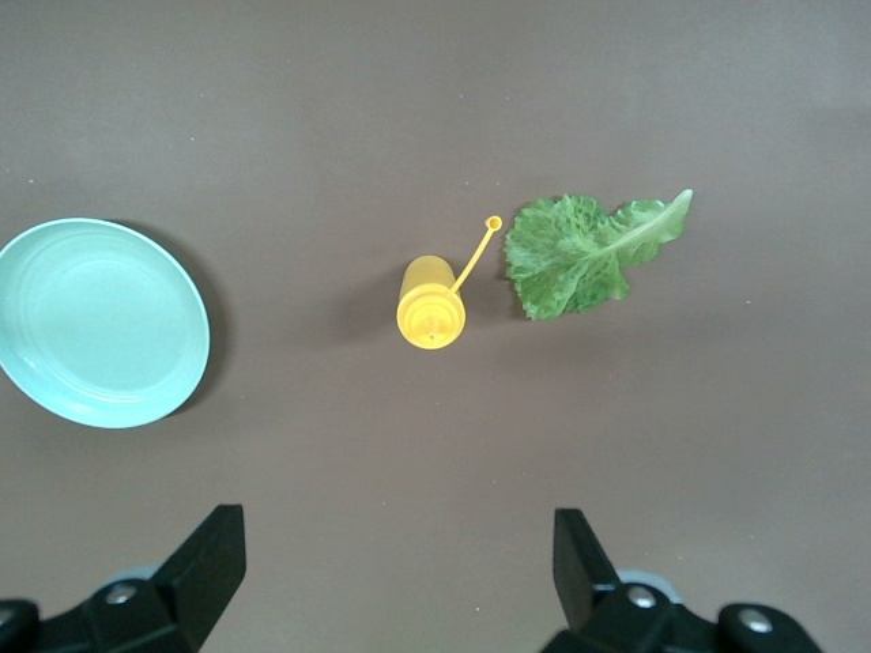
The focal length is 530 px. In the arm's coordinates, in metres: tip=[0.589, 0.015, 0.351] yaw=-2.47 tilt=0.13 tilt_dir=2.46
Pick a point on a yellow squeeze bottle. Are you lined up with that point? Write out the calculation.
Yellow squeeze bottle: pixel (430, 312)
Where the gripper would land: (411, 343)
Offset right in the image ≈ 0.013 m
Offset up in the image ≈ 0.021 m
Image right, in the arm's axes = (cos(yaw), sin(yaw)) = (cos(-2.47), sin(-2.47)) = (-0.783, -0.622)
Image up, in the arm's axes = (-sin(yaw), cos(yaw)) = (0.622, -0.783)
Move = offset right * image right + offset up * image up = 0.013 * (-0.783, -0.622) + 0.021 * (0.622, -0.783) = (0.003, -0.025) m
New position = tip + move = (0.589, 0.015) + (0.003, -0.025) = (0.592, -0.010) m
Distance to move = sqrt(0.003^2 + (-0.025)^2) = 0.025 m
Lined up (within 0.02 m)? 0.025 >= 0.02, so no
